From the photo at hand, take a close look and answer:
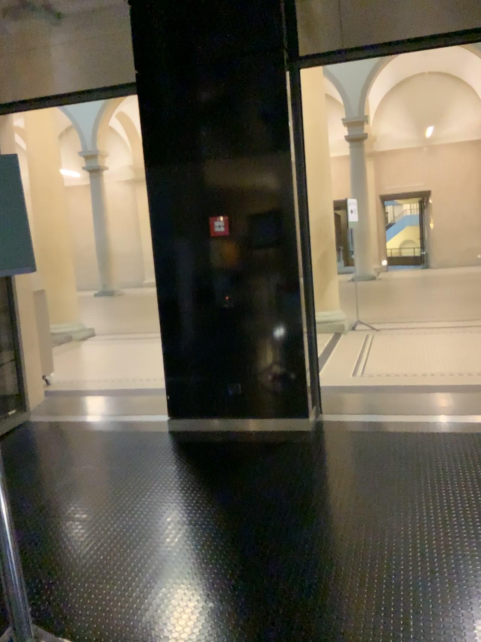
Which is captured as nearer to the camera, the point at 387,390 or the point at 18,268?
the point at 18,268

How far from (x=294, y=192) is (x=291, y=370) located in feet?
4.08

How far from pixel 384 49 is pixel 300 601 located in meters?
3.52

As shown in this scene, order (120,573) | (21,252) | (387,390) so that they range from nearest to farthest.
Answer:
1. (21,252)
2. (120,573)
3. (387,390)

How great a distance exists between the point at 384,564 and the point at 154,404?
2719 millimetres

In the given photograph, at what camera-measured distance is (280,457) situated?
3.82m

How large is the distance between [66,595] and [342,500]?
55.9 inches

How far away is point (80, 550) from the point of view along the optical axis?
2.92 meters

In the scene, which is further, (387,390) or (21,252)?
(387,390)

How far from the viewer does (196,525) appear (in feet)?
10.1

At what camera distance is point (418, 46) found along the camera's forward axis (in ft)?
13.1

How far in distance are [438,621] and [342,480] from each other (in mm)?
1205

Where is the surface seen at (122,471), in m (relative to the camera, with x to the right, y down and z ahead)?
(-0.73, 0.94, 3.81)

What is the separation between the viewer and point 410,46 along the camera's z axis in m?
4.03

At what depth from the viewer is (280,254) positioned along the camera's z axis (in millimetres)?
4133

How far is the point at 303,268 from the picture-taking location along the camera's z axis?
13.5ft

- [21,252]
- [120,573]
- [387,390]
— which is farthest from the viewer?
[387,390]

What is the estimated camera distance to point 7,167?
2.07 m

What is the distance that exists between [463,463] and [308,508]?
1033 millimetres

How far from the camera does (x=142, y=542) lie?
117 inches

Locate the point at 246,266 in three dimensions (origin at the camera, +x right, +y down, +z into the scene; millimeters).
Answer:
(45, -383, 4199)

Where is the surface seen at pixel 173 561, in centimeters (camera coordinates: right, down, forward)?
(-30, 109, 278)
